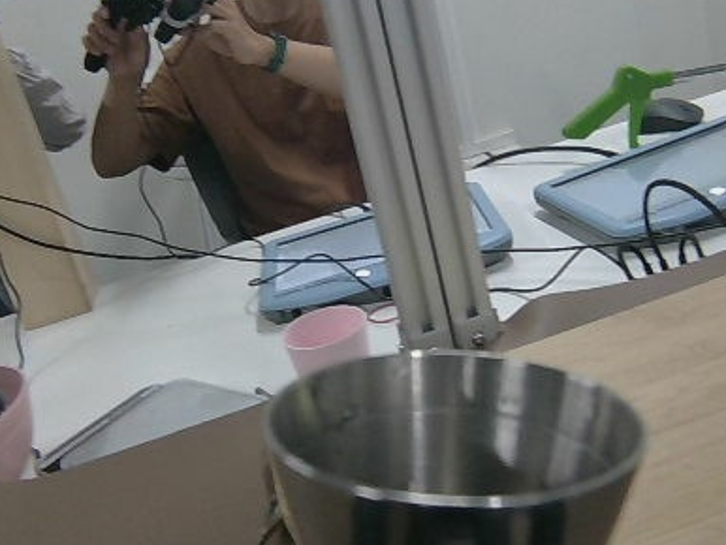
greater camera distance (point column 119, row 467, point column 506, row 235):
Point column 506, row 235.
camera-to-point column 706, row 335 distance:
52.7 centimeters.
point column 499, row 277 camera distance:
95.2 centimeters.
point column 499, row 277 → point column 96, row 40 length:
67.7 centimeters.
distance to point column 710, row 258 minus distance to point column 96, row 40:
-57.5 centimeters.
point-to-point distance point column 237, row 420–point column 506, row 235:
47.0 centimeters.
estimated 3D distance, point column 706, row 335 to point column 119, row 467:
38.7 centimeters.
